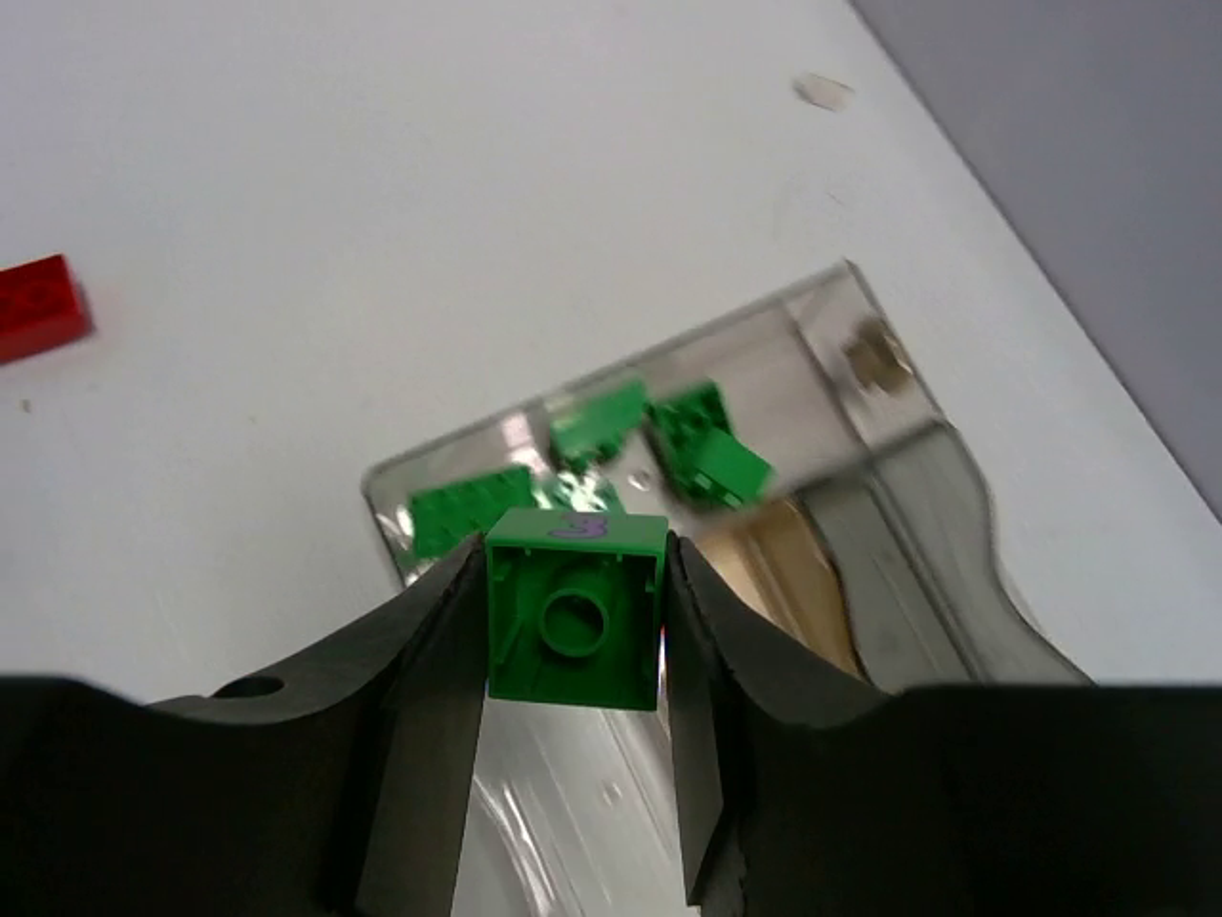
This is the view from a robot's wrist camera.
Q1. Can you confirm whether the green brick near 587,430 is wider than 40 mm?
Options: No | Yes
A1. No

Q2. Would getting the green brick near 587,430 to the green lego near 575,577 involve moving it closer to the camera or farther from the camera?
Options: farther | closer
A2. closer

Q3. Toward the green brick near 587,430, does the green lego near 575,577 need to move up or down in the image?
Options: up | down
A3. up

